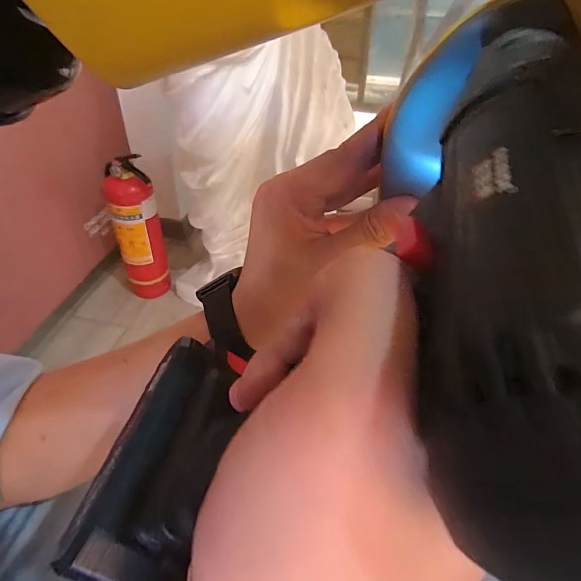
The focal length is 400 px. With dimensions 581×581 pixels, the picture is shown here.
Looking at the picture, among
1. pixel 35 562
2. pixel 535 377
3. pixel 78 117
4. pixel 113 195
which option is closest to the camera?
pixel 535 377

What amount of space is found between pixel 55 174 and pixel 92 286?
464 millimetres

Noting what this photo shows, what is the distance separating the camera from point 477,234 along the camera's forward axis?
10.5cm

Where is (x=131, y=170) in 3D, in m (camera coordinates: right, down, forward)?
(-0.416, -0.316, 0.998)

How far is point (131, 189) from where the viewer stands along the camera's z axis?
3.342ft

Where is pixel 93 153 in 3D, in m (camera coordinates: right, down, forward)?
(-0.537, -0.374, 1.036)

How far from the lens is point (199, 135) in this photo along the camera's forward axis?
2.746ft

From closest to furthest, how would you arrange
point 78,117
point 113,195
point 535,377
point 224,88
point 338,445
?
1. point 338,445
2. point 535,377
3. point 224,88
4. point 78,117
5. point 113,195

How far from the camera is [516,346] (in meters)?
0.113

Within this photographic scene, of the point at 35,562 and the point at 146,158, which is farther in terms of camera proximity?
the point at 146,158

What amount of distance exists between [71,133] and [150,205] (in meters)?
0.250

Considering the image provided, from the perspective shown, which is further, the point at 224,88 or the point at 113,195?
the point at 113,195

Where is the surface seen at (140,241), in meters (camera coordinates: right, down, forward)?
(-0.425, -0.142, 1.101)

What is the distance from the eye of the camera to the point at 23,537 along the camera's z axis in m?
0.321

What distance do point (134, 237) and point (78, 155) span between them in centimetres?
25.1

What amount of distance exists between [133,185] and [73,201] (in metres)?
0.198

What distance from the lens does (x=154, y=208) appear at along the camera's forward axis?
1061 mm

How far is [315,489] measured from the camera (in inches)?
2.87

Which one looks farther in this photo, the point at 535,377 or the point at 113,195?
the point at 113,195

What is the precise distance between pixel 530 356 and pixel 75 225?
1.235m

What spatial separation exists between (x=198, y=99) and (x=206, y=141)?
0.279 ft

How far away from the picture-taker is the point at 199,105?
0.813 m

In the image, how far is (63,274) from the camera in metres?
1.147
